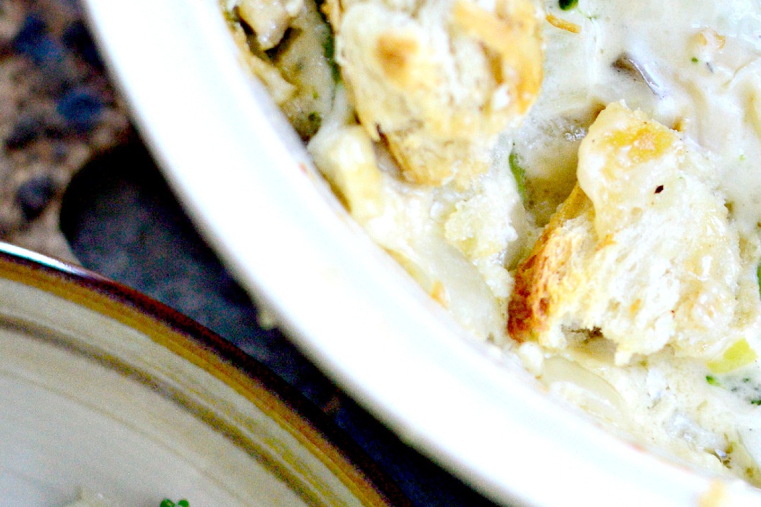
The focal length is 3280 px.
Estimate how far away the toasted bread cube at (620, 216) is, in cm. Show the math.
Edge pixels: (620, 103), (620, 362)
Real size ≈ 3.6 cm
Apparent size = 362 - 103 = 259 px
Depth = focal length × real size / apparent size = 3280 × 3.6 / 259 = 45.6 cm
